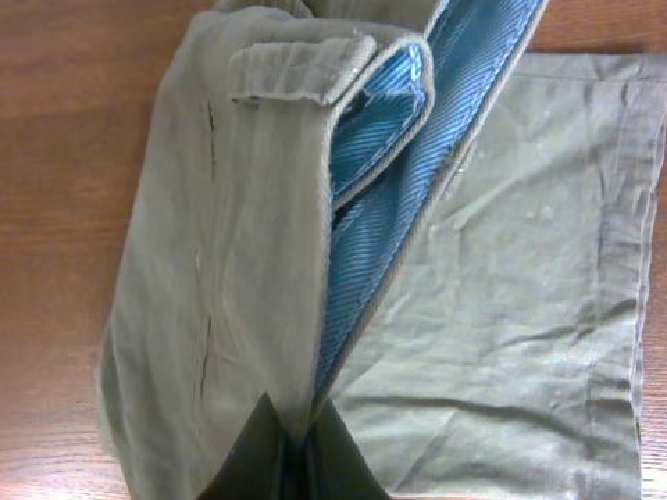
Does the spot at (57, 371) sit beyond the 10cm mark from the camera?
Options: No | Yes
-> Yes
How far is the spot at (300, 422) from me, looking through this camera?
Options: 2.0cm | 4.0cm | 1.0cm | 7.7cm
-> 7.7cm
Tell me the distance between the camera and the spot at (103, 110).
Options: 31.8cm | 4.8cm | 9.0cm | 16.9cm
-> 31.8cm
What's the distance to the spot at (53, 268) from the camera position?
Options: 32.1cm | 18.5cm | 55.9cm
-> 32.1cm
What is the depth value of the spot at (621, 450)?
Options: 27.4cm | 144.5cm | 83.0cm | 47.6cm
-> 27.4cm
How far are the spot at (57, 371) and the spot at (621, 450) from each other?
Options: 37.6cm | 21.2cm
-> 37.6cm
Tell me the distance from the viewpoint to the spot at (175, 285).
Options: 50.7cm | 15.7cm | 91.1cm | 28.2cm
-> 28.2cm
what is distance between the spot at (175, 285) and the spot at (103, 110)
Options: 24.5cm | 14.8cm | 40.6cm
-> 14.8cm
